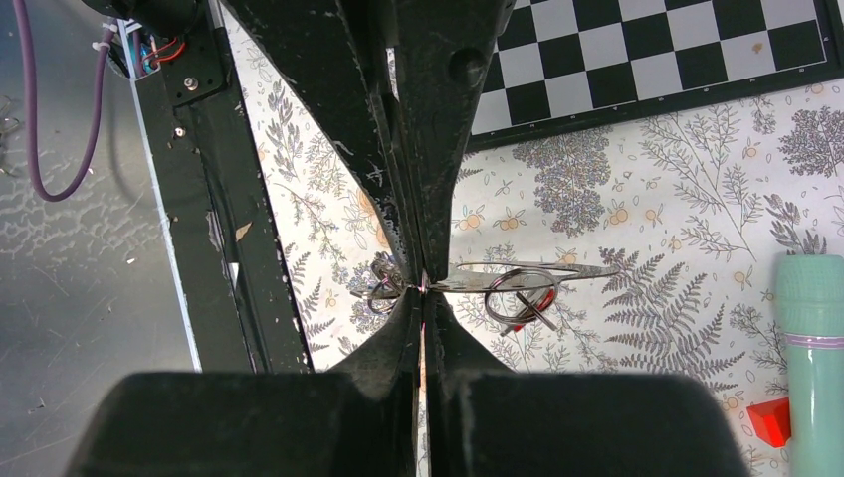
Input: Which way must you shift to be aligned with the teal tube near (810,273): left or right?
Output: The teal tube near (810,273)? right.
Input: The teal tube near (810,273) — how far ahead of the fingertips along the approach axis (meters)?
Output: The teal tube near (810,273): 0.107 m.
